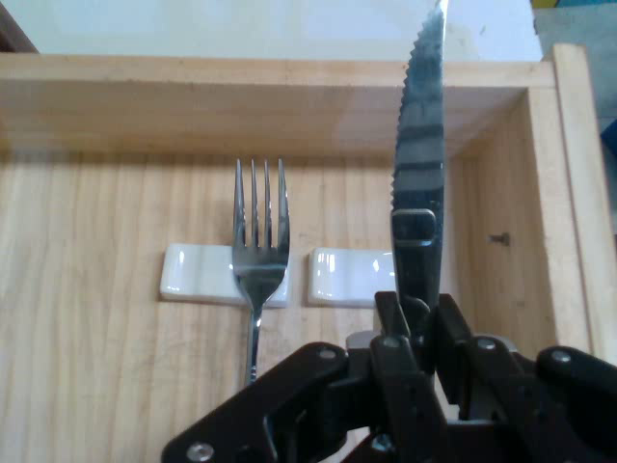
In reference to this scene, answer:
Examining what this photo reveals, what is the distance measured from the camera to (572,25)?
1.059 metres

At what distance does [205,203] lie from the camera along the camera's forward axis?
36.1 centimetres

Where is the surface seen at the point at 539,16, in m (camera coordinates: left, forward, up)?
(-0.416, 1.065, 0.387)

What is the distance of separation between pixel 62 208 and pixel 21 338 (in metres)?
0.079

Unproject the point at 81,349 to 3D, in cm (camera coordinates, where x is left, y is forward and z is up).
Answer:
(12.9, 33.3, -6.7)

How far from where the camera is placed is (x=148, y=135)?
0.344 m

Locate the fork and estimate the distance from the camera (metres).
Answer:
(260,265), 0.326 metres

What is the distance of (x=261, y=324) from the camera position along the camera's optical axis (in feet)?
1.105

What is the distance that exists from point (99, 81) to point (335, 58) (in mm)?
193

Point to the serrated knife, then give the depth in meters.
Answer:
[419,145], 0.169 meters

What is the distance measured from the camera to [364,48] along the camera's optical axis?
1.428ft

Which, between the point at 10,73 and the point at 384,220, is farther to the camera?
the point at 384,220

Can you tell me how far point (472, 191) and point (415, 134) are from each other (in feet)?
0.686

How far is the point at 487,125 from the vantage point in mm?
327

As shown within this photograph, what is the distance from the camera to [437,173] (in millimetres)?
168

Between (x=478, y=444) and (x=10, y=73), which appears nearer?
(x=478, y=444)

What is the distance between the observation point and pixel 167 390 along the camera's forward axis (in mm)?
326

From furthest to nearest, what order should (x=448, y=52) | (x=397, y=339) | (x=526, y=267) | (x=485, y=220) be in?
1. (x=448, y=52)
2. (x=485, y=220)
3. (x=526, y=267)
4. (x=397, y=339)

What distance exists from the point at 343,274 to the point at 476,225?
90mm
